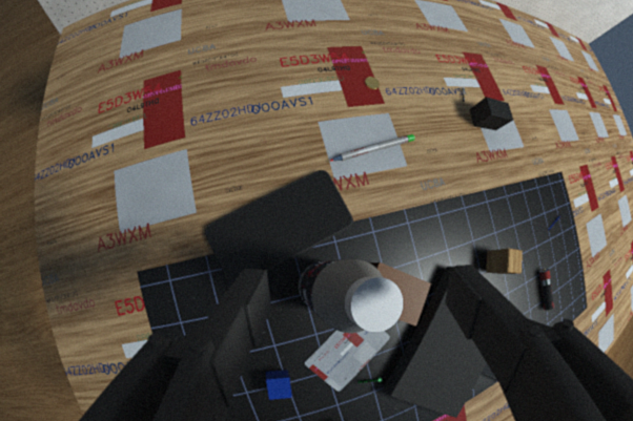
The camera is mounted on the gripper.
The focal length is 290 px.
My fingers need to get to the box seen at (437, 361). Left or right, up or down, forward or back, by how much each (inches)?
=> right: 4.2, down: 6.8, forward: 4.8
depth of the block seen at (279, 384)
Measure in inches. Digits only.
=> 9.7
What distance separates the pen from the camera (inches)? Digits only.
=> 12.8
